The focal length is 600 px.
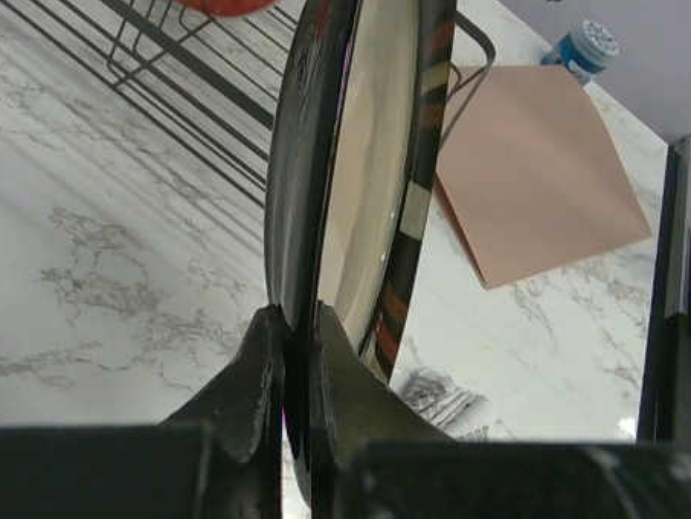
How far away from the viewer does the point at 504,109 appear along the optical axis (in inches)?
26.62

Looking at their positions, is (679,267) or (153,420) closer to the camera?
(153,420)

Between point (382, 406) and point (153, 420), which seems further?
point (153, 420)

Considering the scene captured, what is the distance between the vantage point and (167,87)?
18.35 inches

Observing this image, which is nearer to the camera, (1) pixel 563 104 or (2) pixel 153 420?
(2) pixel 153 420

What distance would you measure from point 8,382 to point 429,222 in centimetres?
35.9

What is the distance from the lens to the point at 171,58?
482mm

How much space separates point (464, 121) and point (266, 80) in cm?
22.2

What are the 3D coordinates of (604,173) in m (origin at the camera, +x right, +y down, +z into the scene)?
(0.302, -0.101, 0.715)

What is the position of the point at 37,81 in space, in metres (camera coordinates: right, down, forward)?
(-0.221, -0.127, 0.410)

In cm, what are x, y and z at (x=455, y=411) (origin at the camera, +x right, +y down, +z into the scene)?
(7.6, 10.5, 42.4)

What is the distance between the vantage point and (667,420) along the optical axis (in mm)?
578

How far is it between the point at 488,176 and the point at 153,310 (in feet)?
1.221

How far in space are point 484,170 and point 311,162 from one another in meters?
0.522

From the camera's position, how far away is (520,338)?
0.530 meters

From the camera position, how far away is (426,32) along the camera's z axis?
207mm

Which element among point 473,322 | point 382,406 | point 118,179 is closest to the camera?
point 382,406

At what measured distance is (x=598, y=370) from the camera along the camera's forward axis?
22.05 inches

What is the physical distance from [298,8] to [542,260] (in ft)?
1.143

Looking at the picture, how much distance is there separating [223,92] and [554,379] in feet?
1.209

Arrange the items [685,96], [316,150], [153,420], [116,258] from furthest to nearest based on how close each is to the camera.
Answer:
[685,96], [116,258], [153,420], [316,150]

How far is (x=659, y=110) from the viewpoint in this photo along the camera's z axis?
919 millimetres

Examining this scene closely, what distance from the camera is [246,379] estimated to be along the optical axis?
9.5cm
